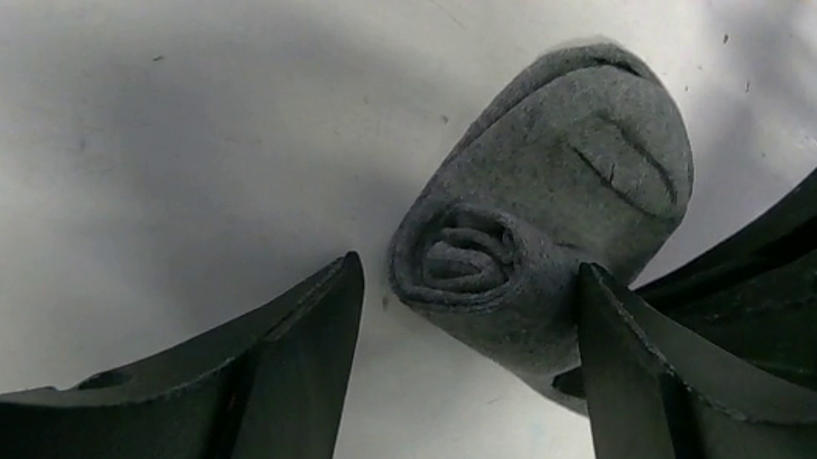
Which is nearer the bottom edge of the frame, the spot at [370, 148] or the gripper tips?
the gripper tips
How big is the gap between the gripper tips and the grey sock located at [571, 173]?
about 0.044 metres
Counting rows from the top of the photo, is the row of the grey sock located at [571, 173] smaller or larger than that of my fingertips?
smaller
